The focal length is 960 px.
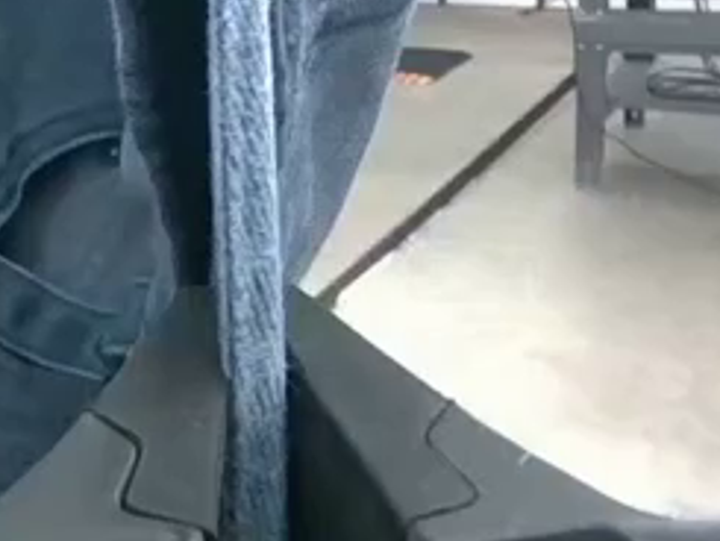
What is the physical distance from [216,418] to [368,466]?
1.2cm

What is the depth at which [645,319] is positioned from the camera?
2.521m

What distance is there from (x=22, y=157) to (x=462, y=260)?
2.665 m

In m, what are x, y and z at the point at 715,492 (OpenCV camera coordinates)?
(0.638, 0.402, 1.975)

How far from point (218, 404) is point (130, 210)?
0.100 metres

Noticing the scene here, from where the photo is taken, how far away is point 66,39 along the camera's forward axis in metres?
0.175

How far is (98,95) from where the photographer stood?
0.175 m

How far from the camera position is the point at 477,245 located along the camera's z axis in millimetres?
2904

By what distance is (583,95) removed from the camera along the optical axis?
3.130m

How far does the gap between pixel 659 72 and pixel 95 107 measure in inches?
127.86

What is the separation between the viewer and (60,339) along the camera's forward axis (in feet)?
0.550

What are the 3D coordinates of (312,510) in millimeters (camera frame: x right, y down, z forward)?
(-5, 21, 87)

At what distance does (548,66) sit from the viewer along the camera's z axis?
14.285 ft

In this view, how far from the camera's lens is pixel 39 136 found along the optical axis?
17.4 cm

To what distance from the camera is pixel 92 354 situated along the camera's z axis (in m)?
0.167

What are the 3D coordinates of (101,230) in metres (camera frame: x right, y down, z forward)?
(-0.048, -0.007, 0.172)
